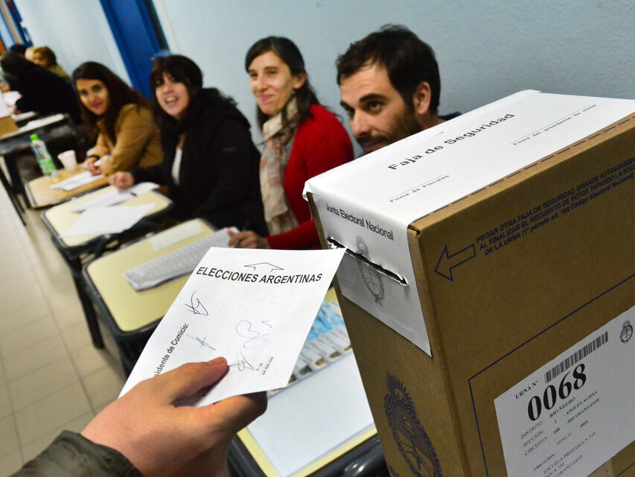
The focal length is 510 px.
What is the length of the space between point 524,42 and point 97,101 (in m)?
3.09

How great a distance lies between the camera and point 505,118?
594 mm

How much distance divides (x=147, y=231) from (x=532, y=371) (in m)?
2.39

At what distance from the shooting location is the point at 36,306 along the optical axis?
368 cm

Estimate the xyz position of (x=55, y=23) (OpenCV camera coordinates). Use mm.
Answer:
(-3851, -3157, 7465)

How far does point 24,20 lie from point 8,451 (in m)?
11.5

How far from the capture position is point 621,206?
0.52 m

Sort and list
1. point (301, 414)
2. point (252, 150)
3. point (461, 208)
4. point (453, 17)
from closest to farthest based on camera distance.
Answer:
1. point (461, 208)
2. point (301, 414)
3. point (453, 17)
4. point (252, 150)

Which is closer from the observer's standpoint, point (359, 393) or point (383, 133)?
point (359, 393)

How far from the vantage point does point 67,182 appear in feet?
10.9

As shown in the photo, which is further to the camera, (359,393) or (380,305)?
(359,393)

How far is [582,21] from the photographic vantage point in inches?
41.2

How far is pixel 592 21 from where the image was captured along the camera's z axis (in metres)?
1.03

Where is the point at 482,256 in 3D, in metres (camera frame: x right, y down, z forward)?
(0.15, 0.02, 0.45)

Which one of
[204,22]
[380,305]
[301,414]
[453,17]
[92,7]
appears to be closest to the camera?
[380,305]

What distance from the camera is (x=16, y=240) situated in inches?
203

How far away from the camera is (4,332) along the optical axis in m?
3.48

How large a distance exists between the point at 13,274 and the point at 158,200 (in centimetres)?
259

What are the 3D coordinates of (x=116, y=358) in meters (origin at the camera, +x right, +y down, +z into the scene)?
(-1.13, 0.67, 2.84)

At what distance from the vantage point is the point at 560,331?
53cm

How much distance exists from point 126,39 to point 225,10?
275cm

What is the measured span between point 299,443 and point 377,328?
50cm

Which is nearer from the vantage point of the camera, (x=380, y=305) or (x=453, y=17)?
(x=380, y=305)
